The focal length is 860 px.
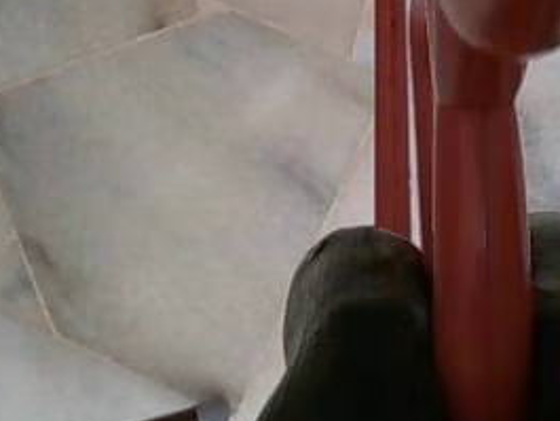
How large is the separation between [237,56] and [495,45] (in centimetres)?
62.9

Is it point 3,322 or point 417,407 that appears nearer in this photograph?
point 417,407

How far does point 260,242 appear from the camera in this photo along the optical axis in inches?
27.48

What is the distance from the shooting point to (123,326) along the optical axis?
74.0 cm

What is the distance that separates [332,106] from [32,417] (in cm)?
37.2

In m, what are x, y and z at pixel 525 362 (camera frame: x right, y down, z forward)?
(0.020, 0.012, 0.067)

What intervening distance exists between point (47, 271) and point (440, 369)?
716mm

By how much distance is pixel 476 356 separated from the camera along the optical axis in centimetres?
6.7

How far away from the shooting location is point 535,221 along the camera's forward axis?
82 mm

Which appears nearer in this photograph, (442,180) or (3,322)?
(442,180)

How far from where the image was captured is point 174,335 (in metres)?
0.73

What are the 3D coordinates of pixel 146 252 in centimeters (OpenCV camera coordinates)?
(-10.5, 3.4, 72.7)

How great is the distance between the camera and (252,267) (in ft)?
2.30

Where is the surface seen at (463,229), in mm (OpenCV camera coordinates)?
(15, 2, 70)

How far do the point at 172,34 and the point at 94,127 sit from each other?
10.1 centimetres

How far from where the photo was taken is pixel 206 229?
71.0cm

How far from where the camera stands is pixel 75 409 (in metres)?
0.76

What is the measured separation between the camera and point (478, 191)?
0.231 ft

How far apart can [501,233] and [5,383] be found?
76.4 cm

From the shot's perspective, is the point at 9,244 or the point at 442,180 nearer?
the point at 442,180
